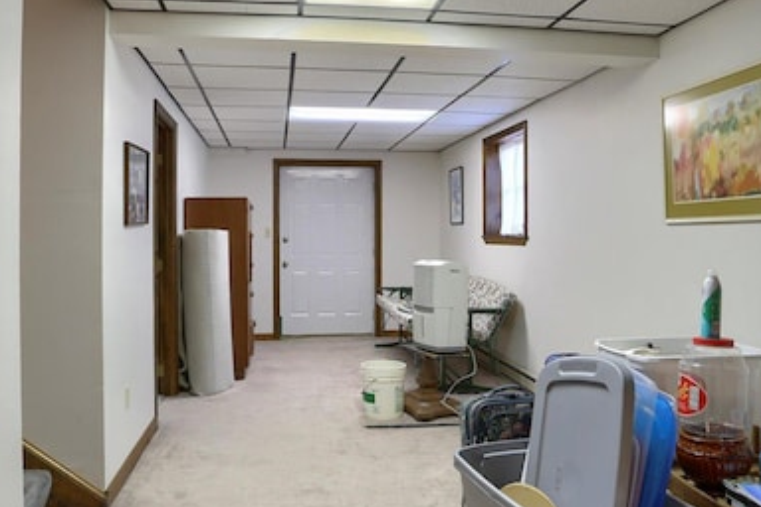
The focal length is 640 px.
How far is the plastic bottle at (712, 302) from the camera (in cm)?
247.1
